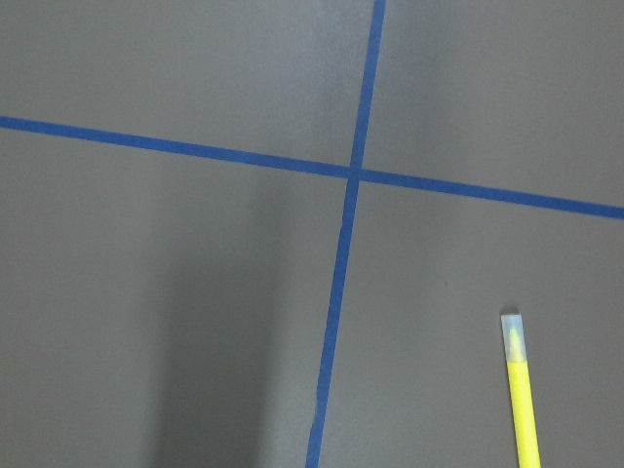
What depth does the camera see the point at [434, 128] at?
0.381 m.
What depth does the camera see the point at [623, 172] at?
0.376 m.
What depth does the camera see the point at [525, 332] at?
0.366 m.
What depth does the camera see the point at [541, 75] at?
0.383 m.
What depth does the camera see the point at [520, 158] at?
0.378 m.
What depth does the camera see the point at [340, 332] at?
0.367 m.
